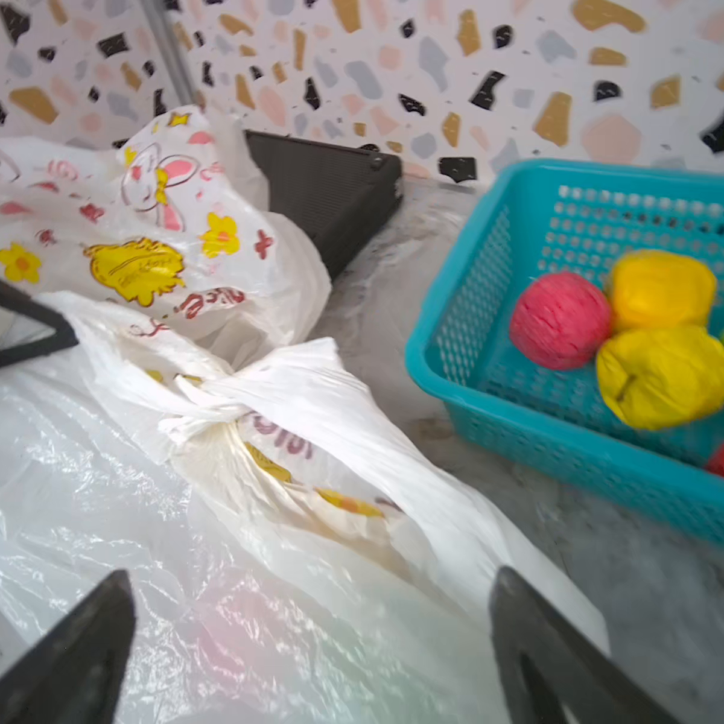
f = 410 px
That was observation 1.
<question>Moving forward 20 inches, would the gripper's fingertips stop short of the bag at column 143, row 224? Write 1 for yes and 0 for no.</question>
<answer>0</answer>
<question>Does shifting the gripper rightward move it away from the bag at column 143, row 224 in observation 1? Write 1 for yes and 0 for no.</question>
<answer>1</answer>
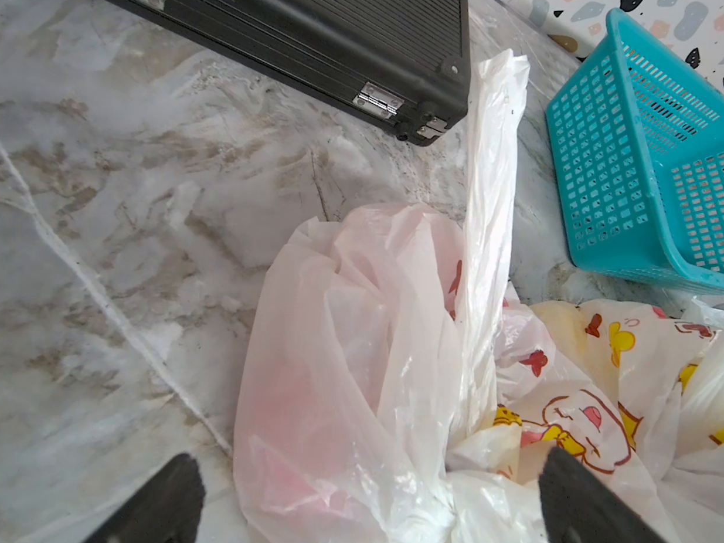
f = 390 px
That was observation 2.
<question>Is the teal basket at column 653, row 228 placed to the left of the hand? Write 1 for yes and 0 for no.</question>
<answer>0</answer>
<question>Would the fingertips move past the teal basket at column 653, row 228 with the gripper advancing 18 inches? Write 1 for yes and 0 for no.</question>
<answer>1</answer>
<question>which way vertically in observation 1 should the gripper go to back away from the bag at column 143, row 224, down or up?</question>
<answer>Down.</answer>
